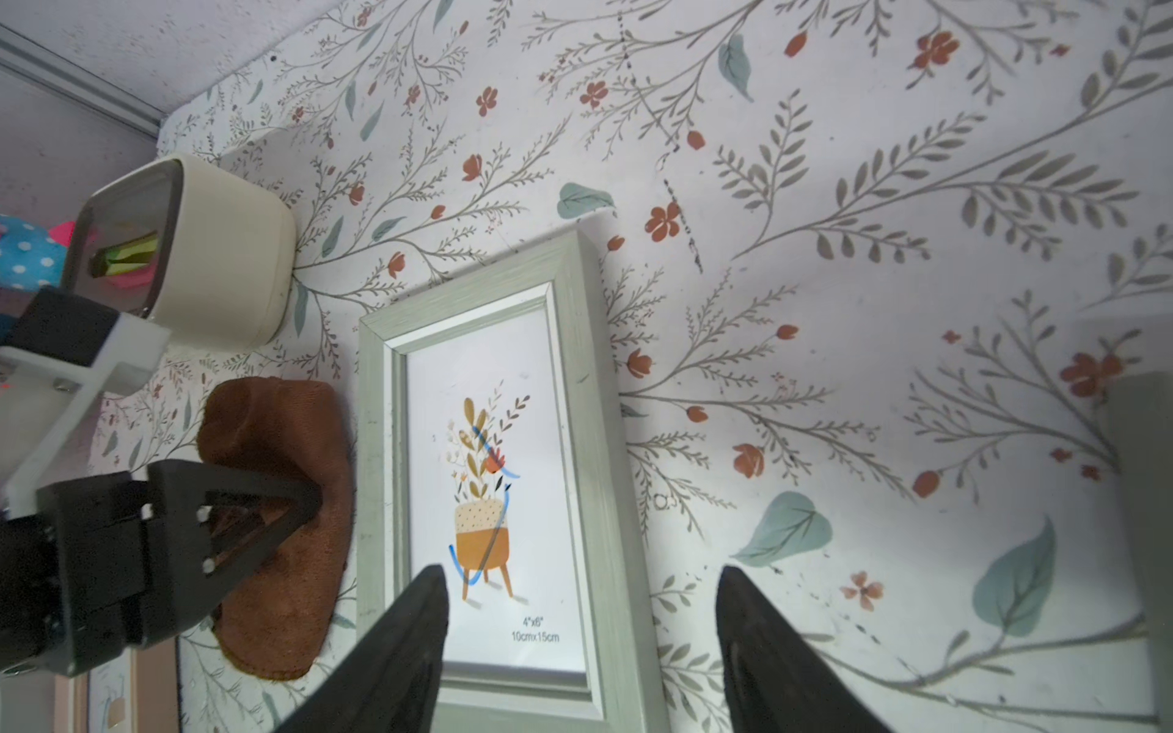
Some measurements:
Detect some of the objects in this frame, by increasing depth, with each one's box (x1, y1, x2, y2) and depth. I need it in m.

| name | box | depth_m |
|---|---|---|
| green picture frame | [356, 230, 669, 733] | 0.198 |
| white plastic container | [62, 154, 296, 351] | 0.265 |

